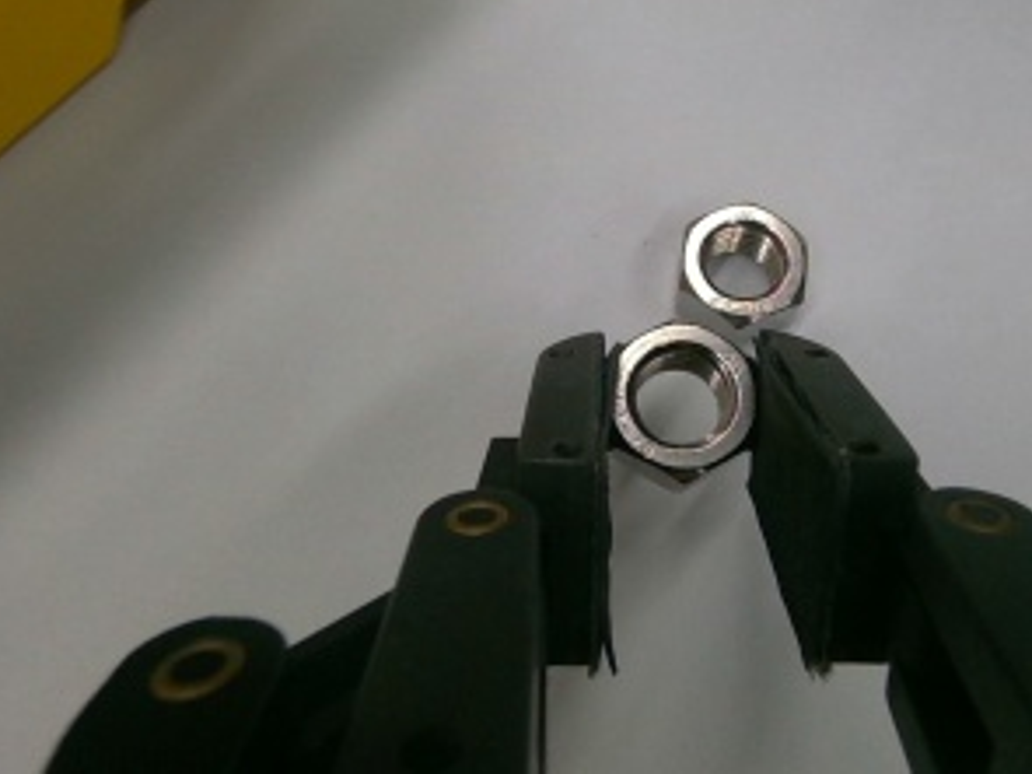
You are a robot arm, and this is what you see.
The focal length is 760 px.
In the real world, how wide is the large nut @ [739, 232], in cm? 2.1
